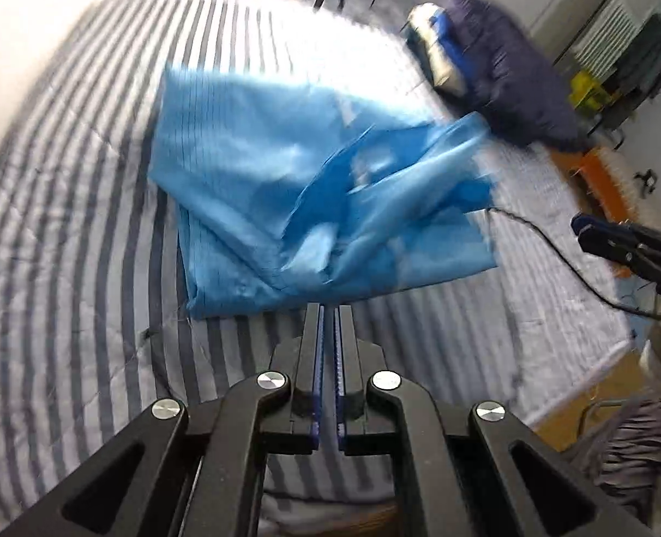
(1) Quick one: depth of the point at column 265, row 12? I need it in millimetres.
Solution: 574 mm
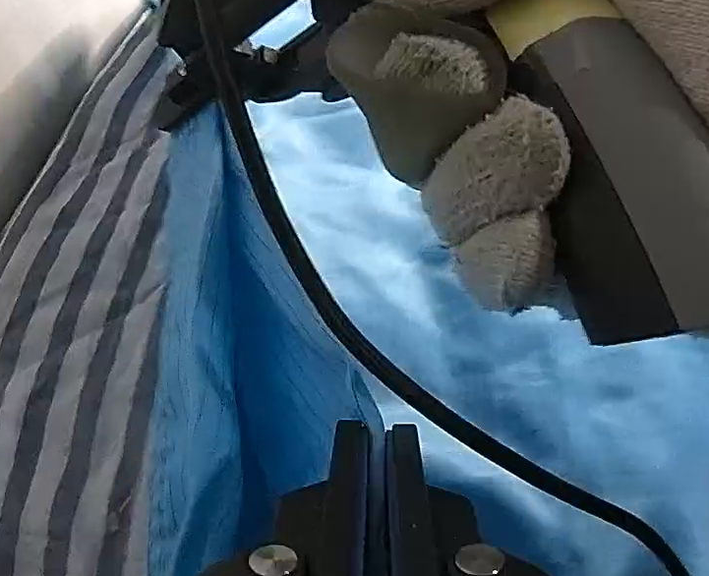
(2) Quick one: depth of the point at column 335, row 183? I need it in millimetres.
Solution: 314 mm
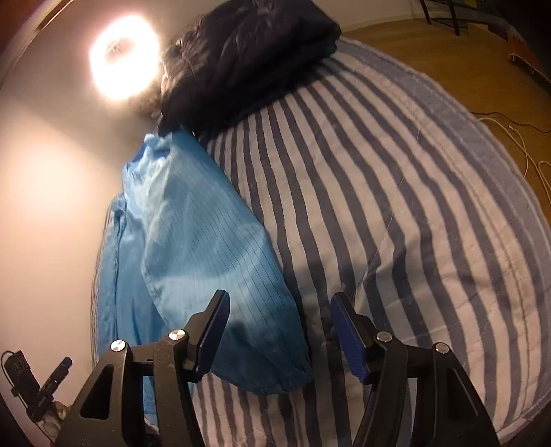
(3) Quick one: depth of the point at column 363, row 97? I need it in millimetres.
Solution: 198 mm
